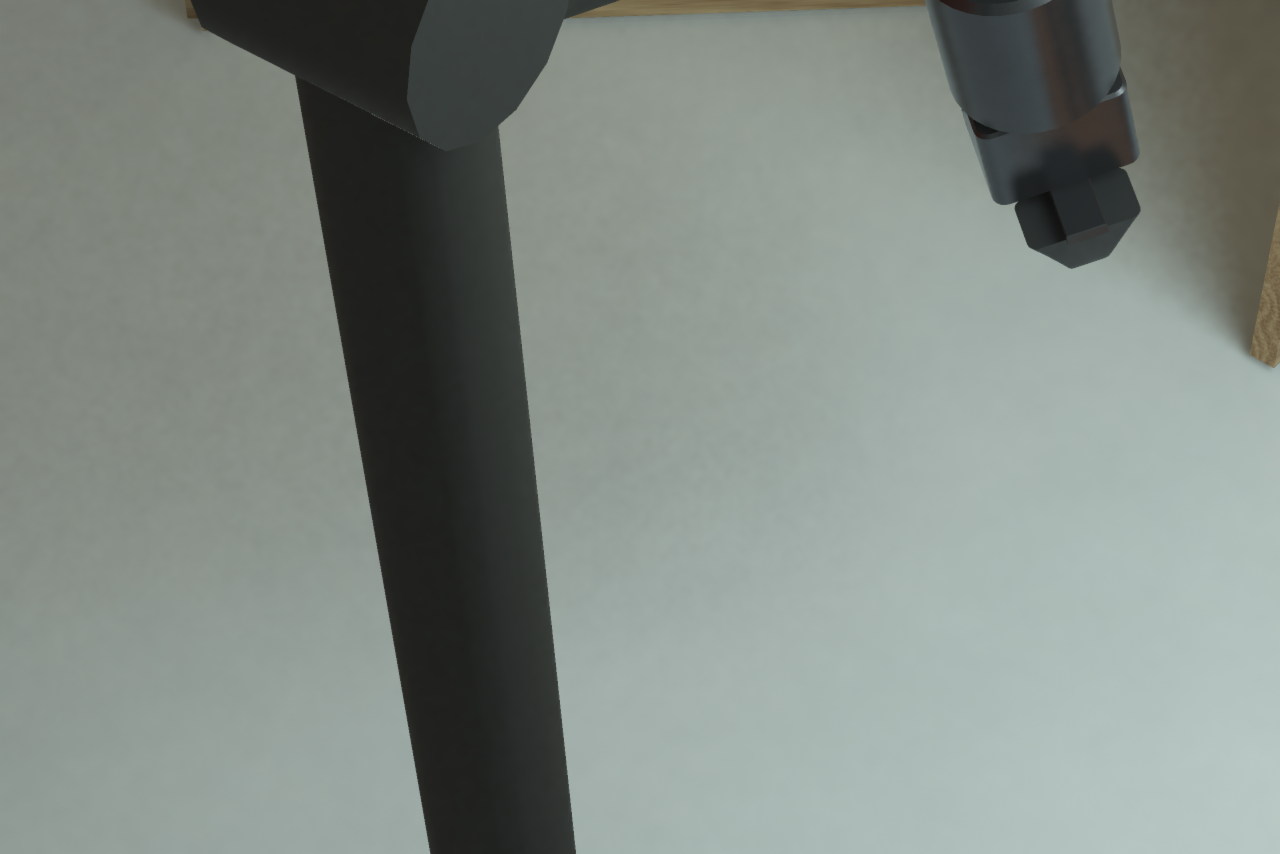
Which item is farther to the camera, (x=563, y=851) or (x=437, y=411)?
(x=563, y=851)

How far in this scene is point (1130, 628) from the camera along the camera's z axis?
1.383m

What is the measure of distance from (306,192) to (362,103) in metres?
0.885

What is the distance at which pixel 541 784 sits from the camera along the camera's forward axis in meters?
0.956

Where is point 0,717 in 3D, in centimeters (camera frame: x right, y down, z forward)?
(-28.4, 12.9, 135.3)

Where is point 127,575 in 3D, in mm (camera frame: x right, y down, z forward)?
(-237, 69, 1409)

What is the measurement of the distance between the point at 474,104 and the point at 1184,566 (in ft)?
2.495

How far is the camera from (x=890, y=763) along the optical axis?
1332mm

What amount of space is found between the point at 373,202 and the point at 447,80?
5.7cm

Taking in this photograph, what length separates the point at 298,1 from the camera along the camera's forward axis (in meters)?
0.700

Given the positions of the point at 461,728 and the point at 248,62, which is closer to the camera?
the point at 461,728

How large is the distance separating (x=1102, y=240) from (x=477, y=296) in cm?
42.9

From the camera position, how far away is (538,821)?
3.180 feet

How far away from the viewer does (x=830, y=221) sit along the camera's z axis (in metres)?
1.568

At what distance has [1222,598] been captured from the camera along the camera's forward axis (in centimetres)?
139.4

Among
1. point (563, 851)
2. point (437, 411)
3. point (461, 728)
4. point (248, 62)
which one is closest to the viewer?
point (437, 411)

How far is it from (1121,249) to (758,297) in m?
0.189

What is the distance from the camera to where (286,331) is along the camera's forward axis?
151.7 cm

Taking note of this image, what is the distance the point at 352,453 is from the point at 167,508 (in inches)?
3.61

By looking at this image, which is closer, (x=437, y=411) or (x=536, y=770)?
(x=437, y=411)

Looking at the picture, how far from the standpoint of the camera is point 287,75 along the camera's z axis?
1.651 meters

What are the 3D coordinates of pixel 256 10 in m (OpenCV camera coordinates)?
(-0.089, -0.097, 0.710)

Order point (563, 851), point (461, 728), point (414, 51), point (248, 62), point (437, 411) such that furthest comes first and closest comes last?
point (248, 62), point (563, 851), point (461, 728), point (437, 411), point (414, 51)
